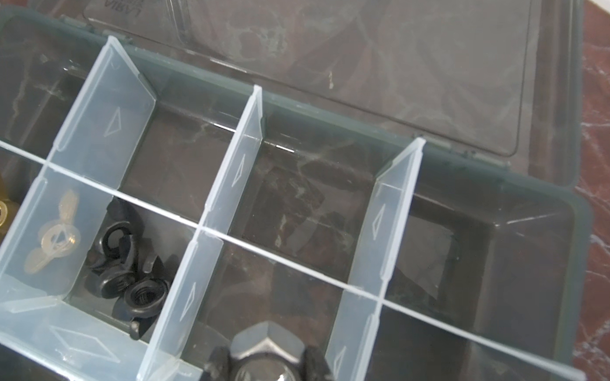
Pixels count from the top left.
[request] As seen in the photo, which lies farther from the camera: the black nuts at (x=125, y=283) or the point at (x=357, y=11)? Answer in JSON.
[reply] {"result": "point at (x=357, y=11)"}
[request] Give me the depth of the organizer case at (x=580, y=222). Give it in metres. A rough figure will do. Answer in JSON.
[reply] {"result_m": 0.14}
[request] Tell me the distance from the viewpoint to the point at (x=597, y=349). Give it in metres. A rough figure will do. Answer in JSON.
[reply] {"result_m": 0.18}
[request] Let me check the distance from the black nuts at (x=125, y=283) to the organizer case at (x=580, y=222). Give it in metres. A rough figure will do. Answer in JSON.
[reply] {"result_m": 0.21}
